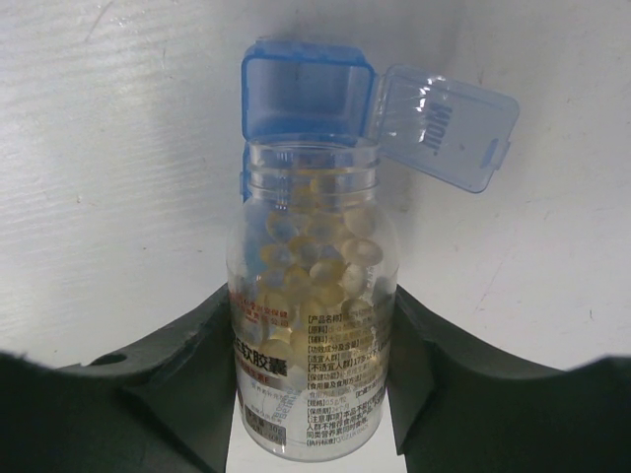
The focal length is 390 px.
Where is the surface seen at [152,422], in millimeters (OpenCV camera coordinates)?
(-27, 30, 63)

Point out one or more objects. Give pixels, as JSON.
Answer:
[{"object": "small clear bottle", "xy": [311, 345]}]

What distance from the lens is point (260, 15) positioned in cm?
11.9

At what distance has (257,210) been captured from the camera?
0.325ft

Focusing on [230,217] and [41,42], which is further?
[230,217]

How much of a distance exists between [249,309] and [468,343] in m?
0.054

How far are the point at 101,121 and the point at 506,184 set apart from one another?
16.4 centimetres

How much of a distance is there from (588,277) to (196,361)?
220mm

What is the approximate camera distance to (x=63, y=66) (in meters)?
0.123

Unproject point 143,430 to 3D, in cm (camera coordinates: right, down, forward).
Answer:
(-2.8, 3.1, 6.2)

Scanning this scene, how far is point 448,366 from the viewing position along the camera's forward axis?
0.230 ft

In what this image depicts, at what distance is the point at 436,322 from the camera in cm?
9.7

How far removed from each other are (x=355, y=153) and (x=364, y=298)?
0.121 feet

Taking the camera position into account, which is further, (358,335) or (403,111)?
(403,111)

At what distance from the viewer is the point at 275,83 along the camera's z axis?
0.124m

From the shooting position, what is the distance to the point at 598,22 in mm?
128

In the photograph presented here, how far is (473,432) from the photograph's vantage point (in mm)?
63

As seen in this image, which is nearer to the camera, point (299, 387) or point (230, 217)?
point (299, 387)
